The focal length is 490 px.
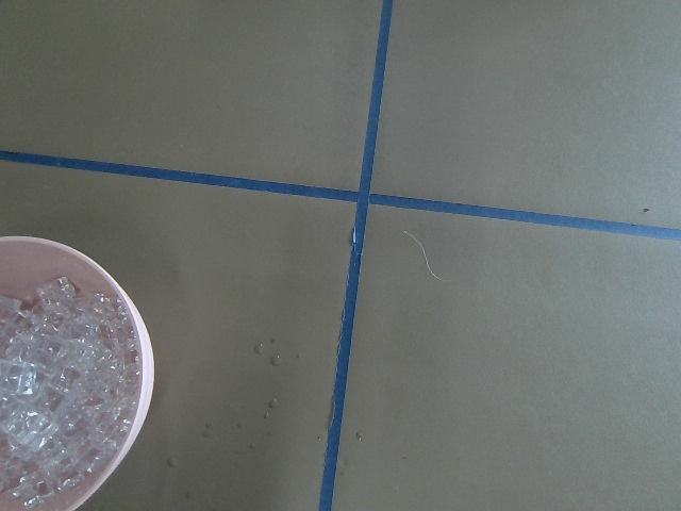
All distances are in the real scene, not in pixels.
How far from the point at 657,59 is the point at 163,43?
494 millimetres

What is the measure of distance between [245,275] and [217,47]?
23.4 cm

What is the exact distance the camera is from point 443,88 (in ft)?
1.580

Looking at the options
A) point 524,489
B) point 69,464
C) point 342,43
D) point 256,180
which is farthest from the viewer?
point 342,43

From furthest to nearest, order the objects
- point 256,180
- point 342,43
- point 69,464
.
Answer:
point 342,43, point 256,180, point 69,464

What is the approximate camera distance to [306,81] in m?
0.483

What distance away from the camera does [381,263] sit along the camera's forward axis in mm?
444

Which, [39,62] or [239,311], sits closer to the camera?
[239,311]

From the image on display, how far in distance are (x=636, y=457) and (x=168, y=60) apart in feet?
1.833

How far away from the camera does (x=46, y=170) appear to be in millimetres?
463

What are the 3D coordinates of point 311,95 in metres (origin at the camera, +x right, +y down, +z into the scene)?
(-0.030, -0.155, 0.480)

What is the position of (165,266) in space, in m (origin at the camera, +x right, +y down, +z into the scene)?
(-0.159, 0.012, 0.443)

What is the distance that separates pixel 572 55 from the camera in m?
0.490

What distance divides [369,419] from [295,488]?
0.267ft

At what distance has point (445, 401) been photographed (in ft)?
1.373

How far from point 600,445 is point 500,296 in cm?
14.6

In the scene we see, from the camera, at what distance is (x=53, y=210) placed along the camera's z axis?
45.4 centimetres

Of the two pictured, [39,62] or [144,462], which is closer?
[144,462]

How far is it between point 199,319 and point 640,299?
39.1 centimetres

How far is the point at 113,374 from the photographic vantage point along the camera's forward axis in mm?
384

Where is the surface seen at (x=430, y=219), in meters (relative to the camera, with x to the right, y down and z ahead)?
(0.082, -0.031, 0.453)

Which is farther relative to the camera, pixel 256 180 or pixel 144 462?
pixel 256 180

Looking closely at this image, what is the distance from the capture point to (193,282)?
440 millimetres
